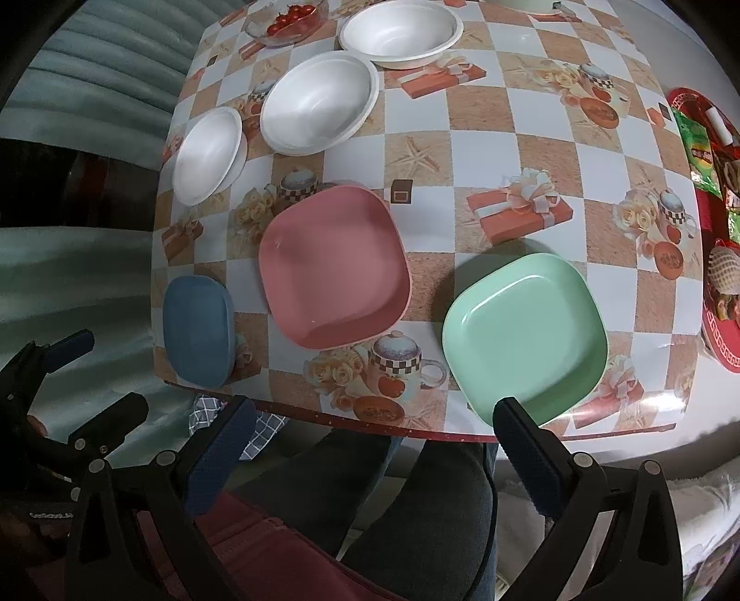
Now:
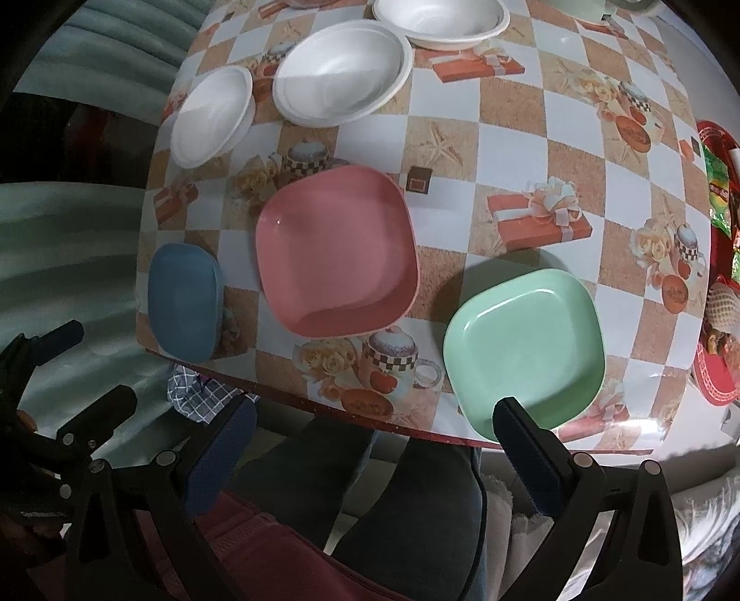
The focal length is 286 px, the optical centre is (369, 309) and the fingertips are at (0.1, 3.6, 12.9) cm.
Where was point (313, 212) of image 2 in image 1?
[308, 234]
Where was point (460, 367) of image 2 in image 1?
[462, 362]
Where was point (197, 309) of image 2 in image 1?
[210, 335]
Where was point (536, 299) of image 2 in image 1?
[527, 286]
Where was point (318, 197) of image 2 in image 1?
[312, 219]
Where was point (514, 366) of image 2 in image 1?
[516, 356]
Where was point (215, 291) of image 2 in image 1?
[226, 317]
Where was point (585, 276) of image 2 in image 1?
[573, 257]
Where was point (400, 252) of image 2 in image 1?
[392, 261]
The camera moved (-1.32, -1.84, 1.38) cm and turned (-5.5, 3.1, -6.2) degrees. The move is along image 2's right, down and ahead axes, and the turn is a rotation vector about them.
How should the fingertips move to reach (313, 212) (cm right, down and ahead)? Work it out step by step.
In image 1: (308, 234)
Lens distortion: too large to triangulate
Estimated depth ≈ 23.7 cm
Right of the camera ≈ -5.0 cm
Down from the camera ≈ -8.5 cm
From the fingertips = (right, down, depth) − fingertips = (-5.0, -8.5, 23.7) − (0.1, 3.6, 12.9) = (-5.1, -12.1, 10.8) cm
Between the fingers? no
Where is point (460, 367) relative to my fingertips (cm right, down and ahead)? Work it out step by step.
In image 1: (462, 362)
Lens distortion: small
Corrected for the turn = (462, 362) rotated by (5.5, -3.1, 6.2) degrees = (439, 342)
Disparity in y = 342 − 367 = -25 px
Pixels from centre = 342 − 309 = 33 px
Depth = (focal length × move down − pixels from centre × move ahead) / disparity = (286 × (-1.84) − 33 × 1.38) / (-25) = (-526.24 − 45.54) / (-25) = -571.78 / (-25) = 22.9 cm
Right of the camera ≈ 7.7 cm
Down from the camera ≈ 4.8 cm
From the fingertips = (right, down, depth) − fingertips = (7.7, 4.8, 22.9) − (0.1, 3.6, 12.9) = (7.6, 1.2, 10.0) cm
Between the fingers? no
